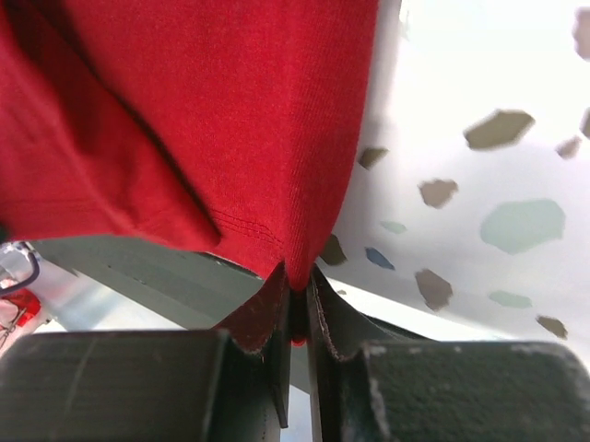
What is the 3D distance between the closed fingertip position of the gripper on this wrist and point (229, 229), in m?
0.035

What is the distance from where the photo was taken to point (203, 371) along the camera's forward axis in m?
0.037

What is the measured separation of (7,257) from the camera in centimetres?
46.4

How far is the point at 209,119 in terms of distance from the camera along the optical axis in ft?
0.401

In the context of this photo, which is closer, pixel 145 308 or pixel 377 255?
pixel 377 255

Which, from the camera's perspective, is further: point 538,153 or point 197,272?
point 197,272

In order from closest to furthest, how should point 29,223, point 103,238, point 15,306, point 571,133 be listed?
point 571,133, point 29,223, point 103,238, point 15,306

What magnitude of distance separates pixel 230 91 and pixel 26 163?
0.380ft

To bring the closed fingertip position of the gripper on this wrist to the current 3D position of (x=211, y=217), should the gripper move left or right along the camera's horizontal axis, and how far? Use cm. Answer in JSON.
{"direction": "left", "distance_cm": 3.8}

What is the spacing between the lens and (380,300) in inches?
5.64

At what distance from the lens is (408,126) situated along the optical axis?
0.293ft

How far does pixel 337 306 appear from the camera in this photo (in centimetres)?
9.6

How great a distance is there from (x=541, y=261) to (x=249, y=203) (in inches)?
3.76

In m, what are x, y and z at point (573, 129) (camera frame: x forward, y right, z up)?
(0.072, 0.054, 0.020)

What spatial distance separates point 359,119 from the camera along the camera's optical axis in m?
0.091

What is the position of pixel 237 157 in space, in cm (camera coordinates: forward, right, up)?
(12.6, -2.3, 2.4)

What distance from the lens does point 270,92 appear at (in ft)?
0.336

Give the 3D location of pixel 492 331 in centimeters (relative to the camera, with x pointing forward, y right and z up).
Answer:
(12.3, 6.5, -3.6)

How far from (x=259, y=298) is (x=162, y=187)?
74 millimetres

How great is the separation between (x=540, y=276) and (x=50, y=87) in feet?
0.571

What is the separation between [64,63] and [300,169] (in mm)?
104

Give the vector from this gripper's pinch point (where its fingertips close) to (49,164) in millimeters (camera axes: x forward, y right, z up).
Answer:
(11, -112, 46)

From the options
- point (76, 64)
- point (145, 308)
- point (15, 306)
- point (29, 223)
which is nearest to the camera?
point (76, 64)

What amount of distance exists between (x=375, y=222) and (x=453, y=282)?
32mm

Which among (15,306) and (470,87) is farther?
(15,306)

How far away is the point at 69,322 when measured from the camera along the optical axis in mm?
648

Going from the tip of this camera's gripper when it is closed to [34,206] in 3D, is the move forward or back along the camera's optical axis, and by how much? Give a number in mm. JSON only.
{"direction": "forward", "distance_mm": 29}
